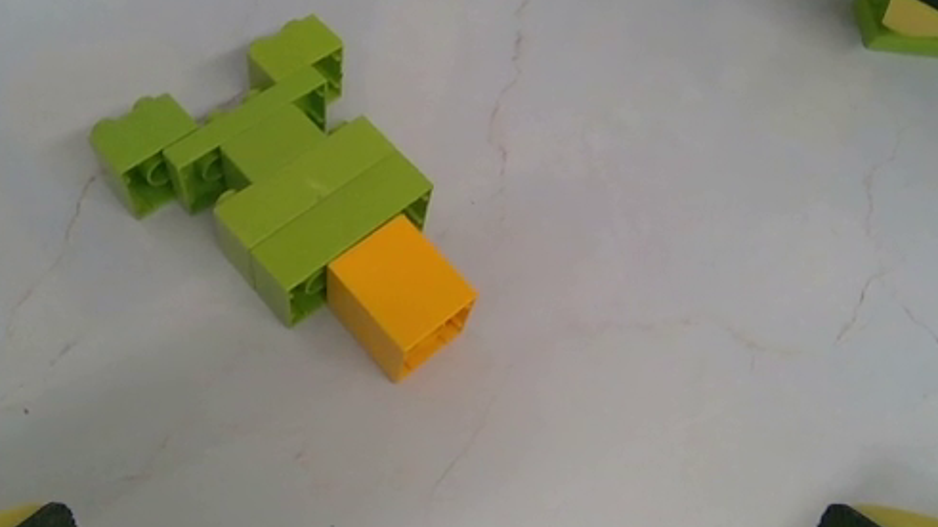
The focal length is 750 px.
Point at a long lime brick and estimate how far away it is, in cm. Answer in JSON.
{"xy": [291, 260], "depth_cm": 23.7}
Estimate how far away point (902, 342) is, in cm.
29.3
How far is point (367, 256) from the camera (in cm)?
24.1
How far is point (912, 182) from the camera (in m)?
0.33
